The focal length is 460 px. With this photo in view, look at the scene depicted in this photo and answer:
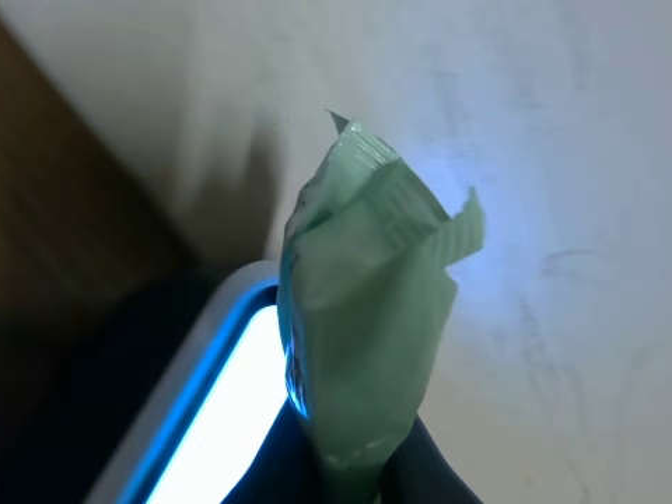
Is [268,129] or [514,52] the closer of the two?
[514,52]

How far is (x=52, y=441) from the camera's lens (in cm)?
14.3

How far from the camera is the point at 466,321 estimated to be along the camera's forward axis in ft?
0.678

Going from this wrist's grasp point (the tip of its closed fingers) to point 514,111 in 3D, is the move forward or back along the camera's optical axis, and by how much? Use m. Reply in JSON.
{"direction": "forward", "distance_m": 0.046}

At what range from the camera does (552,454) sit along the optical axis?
25.8 cm

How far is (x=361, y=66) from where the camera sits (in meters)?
0.144

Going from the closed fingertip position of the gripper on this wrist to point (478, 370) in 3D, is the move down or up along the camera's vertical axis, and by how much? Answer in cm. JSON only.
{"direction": "down", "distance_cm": 2.5}

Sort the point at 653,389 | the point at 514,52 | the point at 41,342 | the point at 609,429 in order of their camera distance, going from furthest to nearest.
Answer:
1. the point at 609,429
2. the point at 653,389
3. the point at 41,342
4. the point at 514,52

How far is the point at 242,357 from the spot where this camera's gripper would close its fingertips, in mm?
41

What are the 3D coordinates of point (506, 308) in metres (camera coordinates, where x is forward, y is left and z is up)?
(0.195, -0.073, -0.024)

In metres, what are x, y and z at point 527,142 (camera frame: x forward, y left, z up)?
(0.146, -0.062, 0.035)

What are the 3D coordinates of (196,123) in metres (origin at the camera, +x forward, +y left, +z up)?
(0.175, 0.054, 0.050)

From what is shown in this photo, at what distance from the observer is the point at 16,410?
15.3 centimetres

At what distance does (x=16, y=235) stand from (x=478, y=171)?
16.6cm

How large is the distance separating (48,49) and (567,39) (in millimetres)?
182

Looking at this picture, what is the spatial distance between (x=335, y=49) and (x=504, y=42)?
0.166ft

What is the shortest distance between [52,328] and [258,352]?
3.58 inches

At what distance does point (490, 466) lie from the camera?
0.286 meters

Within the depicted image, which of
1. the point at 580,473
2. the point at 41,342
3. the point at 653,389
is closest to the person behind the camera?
the point at 41,342

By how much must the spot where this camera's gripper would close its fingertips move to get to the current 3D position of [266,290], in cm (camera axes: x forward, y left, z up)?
(3.6, 2.0, 2.3)

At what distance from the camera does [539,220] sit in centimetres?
16.3

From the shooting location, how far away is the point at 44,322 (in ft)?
0.541

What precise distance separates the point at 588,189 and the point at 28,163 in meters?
0.202

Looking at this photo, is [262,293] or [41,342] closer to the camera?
[262,293]

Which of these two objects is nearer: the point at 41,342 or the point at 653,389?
the point at 41,342

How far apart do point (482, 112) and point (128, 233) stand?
0.155 m

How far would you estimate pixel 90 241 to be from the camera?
186 millimetres
